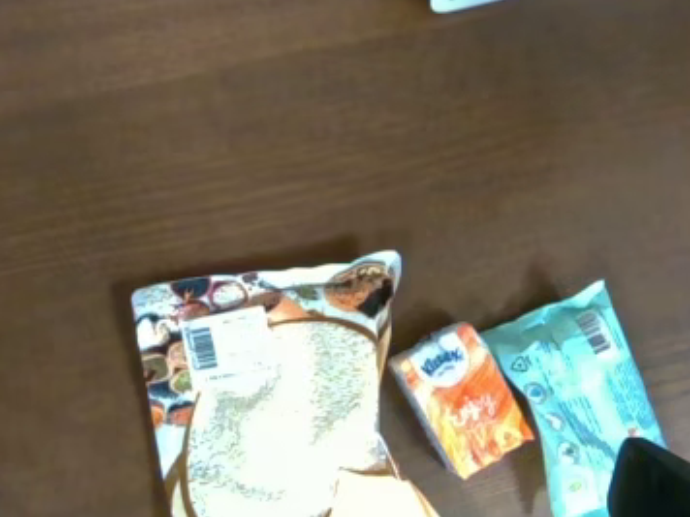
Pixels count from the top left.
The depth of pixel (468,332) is 36.5cm.
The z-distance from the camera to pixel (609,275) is 41.2cm.
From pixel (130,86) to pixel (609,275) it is 32.5cm.
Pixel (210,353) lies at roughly 35.3cm from the camera.
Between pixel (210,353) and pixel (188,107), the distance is 15.3cm.
